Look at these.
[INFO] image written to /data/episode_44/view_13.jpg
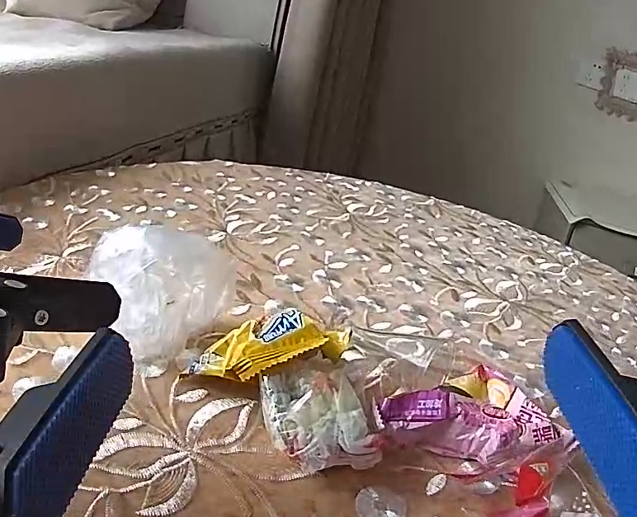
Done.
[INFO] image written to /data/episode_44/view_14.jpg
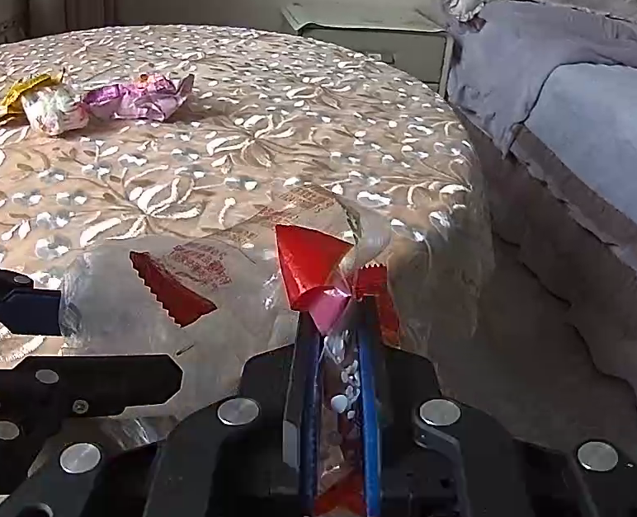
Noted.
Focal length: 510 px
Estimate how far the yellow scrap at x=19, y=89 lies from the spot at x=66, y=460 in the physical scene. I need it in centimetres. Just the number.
44.0

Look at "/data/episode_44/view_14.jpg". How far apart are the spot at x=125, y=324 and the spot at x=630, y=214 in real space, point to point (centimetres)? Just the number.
90.5

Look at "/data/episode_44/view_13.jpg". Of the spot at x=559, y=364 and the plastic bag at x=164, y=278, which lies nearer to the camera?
spot at x=559, y=364

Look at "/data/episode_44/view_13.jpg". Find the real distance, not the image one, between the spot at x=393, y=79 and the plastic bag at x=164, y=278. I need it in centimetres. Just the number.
125.5

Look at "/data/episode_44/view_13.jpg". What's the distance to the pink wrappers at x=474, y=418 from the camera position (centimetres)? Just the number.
24.9

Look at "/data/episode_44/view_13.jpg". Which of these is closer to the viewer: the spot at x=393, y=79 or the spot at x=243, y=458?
spot at x=243, y=458

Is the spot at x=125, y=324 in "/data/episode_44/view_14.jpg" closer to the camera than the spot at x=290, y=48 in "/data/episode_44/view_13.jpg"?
Yes.

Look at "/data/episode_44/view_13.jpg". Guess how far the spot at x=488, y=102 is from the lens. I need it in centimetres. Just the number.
133.5

